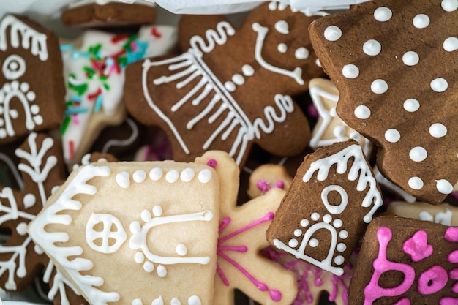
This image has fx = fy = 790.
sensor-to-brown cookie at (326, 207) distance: 299 mm
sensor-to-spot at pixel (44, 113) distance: 345 mm
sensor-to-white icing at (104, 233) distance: 311 mm
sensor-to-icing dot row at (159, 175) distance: 313 mm
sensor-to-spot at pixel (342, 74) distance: 297 mm
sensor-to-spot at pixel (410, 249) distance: 295 mm
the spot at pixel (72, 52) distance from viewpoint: 361 mm
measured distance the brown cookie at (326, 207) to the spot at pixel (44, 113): 131 mm
